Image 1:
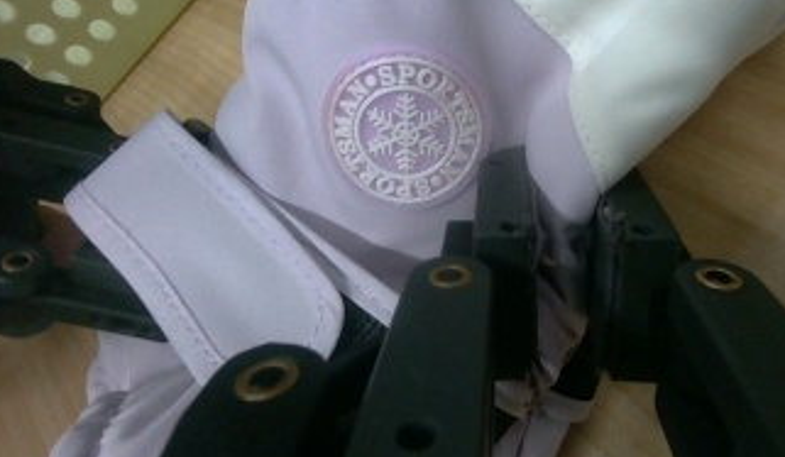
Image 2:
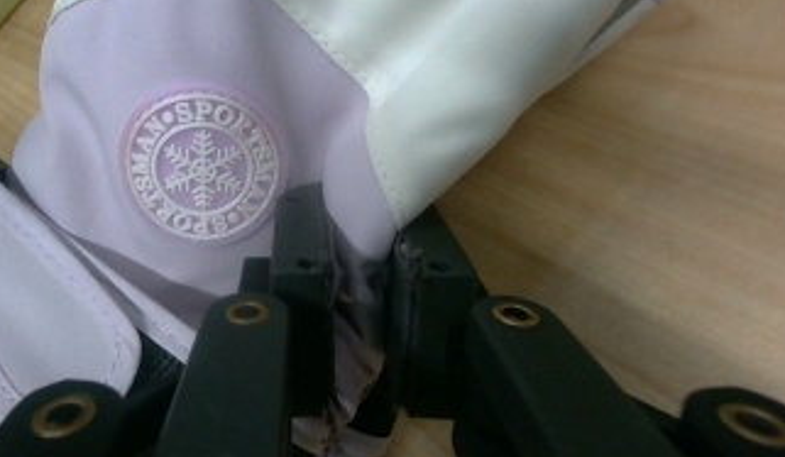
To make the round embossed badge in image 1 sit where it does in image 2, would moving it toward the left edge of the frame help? Yes.
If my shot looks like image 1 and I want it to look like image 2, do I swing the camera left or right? Right.
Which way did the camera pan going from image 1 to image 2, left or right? Right.
